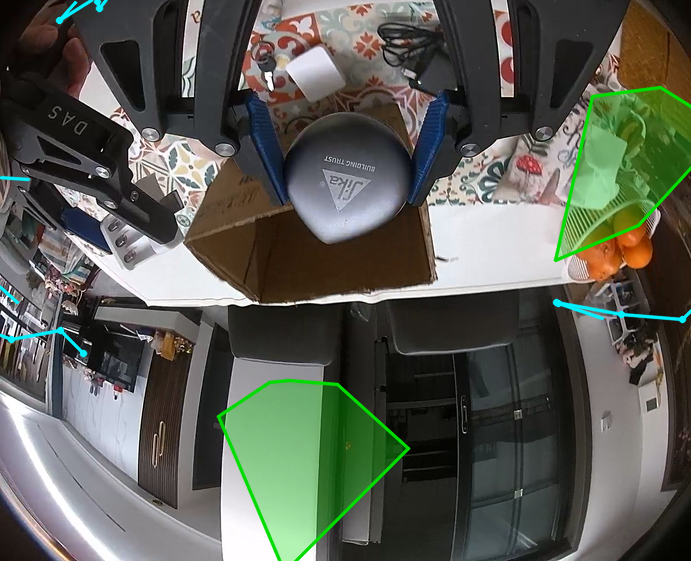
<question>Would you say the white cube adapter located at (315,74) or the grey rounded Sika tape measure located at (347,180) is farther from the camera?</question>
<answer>white cube adapter</answer>
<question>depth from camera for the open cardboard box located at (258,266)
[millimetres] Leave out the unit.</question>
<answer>352</answer>
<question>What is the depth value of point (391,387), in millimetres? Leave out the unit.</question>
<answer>2956</answer>
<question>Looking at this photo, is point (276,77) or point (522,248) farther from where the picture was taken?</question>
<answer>point (522,248)</answer>
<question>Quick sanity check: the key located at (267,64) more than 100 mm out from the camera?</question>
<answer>yep</answer>
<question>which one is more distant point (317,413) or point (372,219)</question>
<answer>point (317,413)</answer>
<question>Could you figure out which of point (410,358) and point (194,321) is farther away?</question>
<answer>point (410,358)</answer>
